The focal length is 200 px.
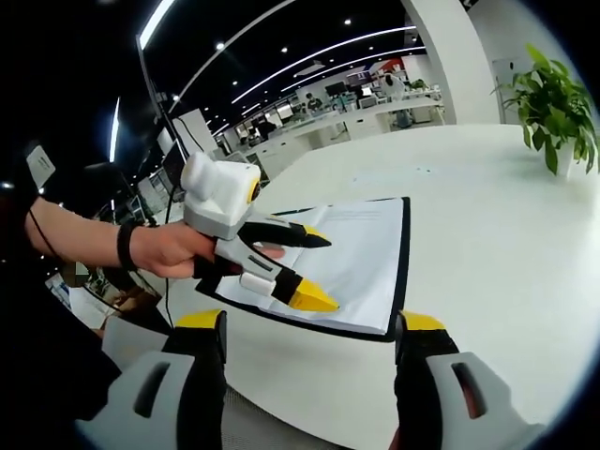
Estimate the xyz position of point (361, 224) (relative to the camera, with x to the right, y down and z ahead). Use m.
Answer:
(0.107, -0.009, 0.382)

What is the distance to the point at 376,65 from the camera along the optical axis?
14.652ft

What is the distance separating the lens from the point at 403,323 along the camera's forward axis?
2.77 inches

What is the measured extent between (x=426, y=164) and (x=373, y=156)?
0.248 m

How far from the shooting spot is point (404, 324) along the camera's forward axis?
0.069m

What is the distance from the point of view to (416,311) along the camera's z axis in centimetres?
20.6

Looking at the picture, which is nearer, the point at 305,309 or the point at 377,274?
the point at 305,309

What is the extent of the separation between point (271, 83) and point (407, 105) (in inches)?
179.48

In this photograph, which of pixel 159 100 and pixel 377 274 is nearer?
pixel 377 274

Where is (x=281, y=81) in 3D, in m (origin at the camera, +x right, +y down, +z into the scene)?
(-0.766, -4.407, 4.662)

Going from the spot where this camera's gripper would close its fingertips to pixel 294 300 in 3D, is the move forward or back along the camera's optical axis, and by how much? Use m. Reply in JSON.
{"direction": "forward", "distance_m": 0.053}

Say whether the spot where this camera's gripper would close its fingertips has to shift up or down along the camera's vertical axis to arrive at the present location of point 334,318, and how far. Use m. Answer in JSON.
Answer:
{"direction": "down", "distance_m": 0.052}

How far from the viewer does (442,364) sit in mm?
39

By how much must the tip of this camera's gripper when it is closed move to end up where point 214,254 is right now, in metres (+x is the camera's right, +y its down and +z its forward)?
(-0.099, -0.036, 0.059)

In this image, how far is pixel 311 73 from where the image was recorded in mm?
4674

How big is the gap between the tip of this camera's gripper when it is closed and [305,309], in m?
0.061

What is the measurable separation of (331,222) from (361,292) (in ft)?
0.661

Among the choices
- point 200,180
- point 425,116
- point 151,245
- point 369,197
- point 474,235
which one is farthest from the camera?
point 425,116

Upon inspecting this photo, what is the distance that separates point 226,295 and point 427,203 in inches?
18.29

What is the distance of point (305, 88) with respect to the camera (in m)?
4.904

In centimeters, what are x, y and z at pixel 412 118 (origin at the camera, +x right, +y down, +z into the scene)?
(242.0, -256.2, 360.5)

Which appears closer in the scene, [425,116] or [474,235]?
[474,235]

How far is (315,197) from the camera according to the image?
0.596 metres

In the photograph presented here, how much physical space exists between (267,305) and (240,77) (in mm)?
5393

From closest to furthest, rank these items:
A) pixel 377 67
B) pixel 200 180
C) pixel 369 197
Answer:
1. pixel 200 180
2. pixel 369 197
3. pixel 377 67

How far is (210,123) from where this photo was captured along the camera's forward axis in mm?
4519

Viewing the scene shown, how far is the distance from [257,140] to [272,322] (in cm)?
524.3
